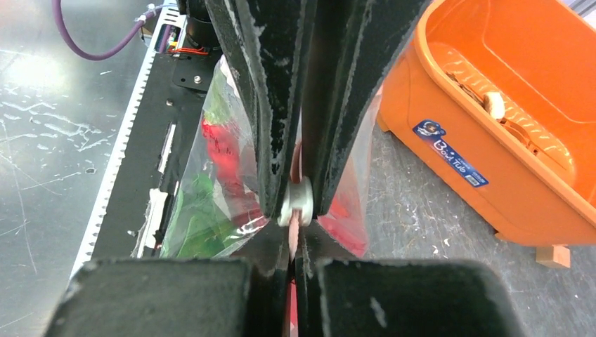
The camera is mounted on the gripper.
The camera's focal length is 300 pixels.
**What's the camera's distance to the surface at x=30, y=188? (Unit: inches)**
Around 13.9 in.

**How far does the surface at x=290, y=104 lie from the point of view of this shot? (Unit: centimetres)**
About 6.9 cm from the camera.

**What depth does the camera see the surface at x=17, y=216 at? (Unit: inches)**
Its depth is about 13.5 in.

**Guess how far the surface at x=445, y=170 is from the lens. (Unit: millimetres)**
Roughly 438 mm.

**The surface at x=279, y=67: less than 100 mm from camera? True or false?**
True

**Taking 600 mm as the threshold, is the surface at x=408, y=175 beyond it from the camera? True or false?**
False

